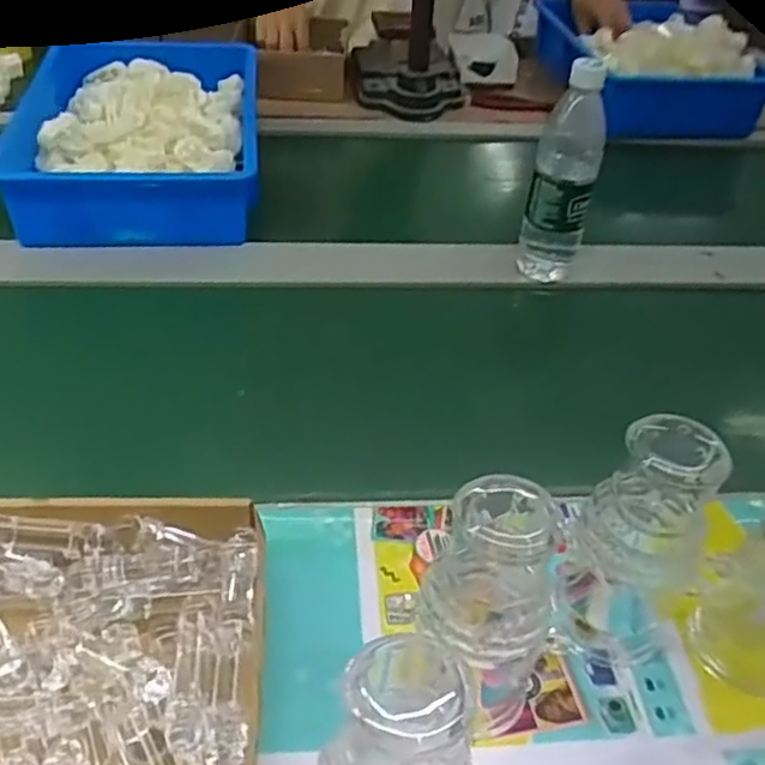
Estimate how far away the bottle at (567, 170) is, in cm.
79.6
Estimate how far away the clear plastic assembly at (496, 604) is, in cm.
43.5
